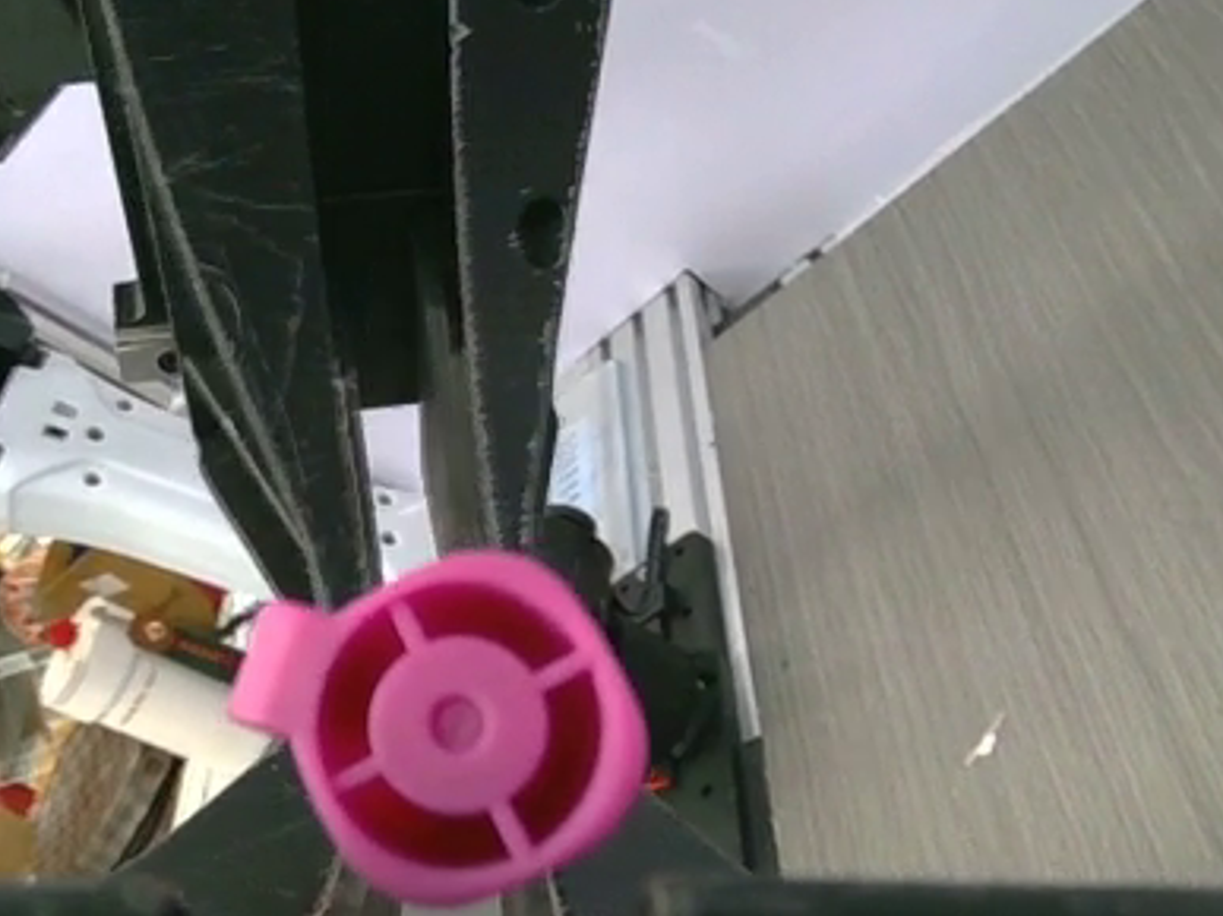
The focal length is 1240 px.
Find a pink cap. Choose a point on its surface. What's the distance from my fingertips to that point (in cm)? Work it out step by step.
Where the fingertips would meet: at (455, 666), depth ≈ 14.9 cm
Pink cap: at (456, 709), depth ≈ 7.2 cm
Ahead = object depth - fingertip depth = 7.2 - 14.9 = -7.7 cm
Right of the fingertips ≈ 0.2 cm
Down from the fingertips ≈ -0.7 cm
Straight-line distance = √(ahead² + right² + down²) = √((-7.7)² + 0.2² + (-0.7)²) = 7.7 cm
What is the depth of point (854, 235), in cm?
65.9
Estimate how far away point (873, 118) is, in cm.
68.4
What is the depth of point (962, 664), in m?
0.48
